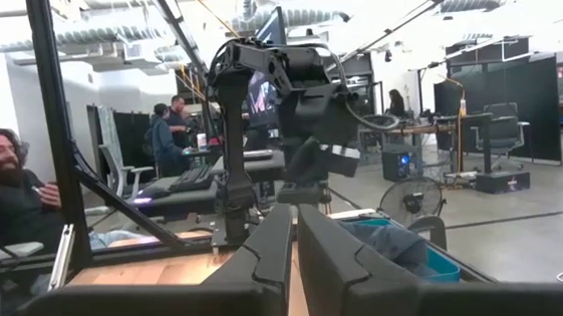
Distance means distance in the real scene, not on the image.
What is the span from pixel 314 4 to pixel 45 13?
396.4 cm

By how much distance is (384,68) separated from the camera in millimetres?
5184

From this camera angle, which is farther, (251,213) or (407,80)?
(407,80)

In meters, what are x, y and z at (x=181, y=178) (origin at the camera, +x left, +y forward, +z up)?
(0.430, 1.374, -0.086)

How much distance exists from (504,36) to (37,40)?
5896 millimetres

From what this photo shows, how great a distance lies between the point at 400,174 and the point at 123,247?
3.999 meters

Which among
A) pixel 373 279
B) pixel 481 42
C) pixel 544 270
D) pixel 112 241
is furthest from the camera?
pixel 481 42

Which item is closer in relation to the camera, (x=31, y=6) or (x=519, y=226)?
(x=31, y=6)

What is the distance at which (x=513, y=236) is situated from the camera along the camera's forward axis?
8.398 ft

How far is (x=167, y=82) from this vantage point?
4.784 meters

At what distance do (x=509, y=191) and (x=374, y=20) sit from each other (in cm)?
274.5

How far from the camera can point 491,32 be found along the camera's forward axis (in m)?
4.968

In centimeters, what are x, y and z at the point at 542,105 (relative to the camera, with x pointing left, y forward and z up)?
(-322.2, 419.8, 64.4)

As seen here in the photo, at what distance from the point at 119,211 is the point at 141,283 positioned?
0.623 feet

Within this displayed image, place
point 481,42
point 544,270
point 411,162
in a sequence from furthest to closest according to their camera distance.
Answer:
point 481,42 → point 411,162 → point 544,270

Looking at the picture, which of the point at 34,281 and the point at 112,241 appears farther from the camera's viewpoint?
the point at 112,241

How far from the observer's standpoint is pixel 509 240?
8.227 feet

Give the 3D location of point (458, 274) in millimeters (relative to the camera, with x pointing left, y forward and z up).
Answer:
(-239, 451, -158)

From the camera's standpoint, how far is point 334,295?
7.2 cm

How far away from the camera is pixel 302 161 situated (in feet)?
1.590

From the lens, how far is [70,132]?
2.330 feet

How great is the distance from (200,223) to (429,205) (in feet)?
7.732

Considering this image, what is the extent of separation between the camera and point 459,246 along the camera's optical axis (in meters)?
2.480
